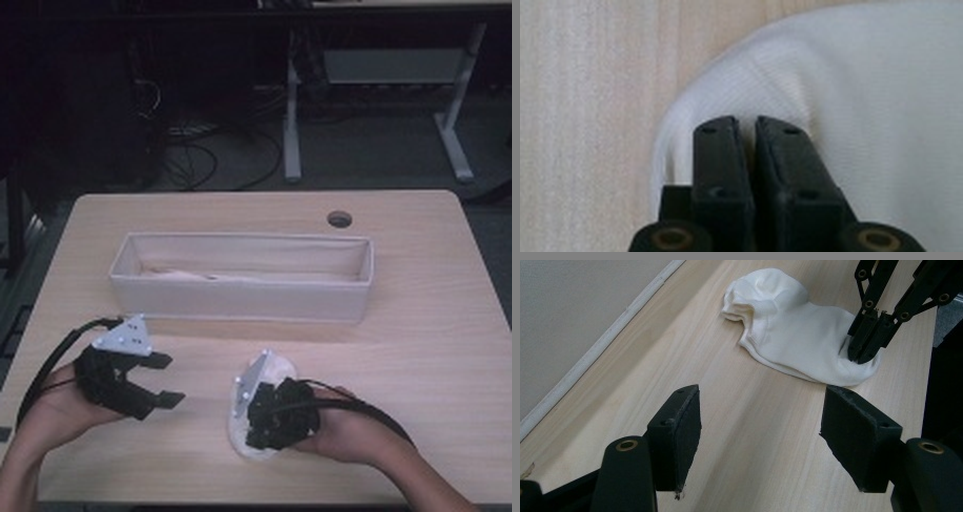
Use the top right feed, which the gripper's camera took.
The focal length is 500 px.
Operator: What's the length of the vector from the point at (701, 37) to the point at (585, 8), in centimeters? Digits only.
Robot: 3.2
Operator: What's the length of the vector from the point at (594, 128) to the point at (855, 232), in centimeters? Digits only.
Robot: 7.6
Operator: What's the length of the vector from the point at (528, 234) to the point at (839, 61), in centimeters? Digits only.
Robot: 8.7
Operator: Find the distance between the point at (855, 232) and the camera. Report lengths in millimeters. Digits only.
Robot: 70
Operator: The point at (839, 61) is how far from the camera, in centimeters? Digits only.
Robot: 12.5
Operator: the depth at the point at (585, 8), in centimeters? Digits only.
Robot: 12.8
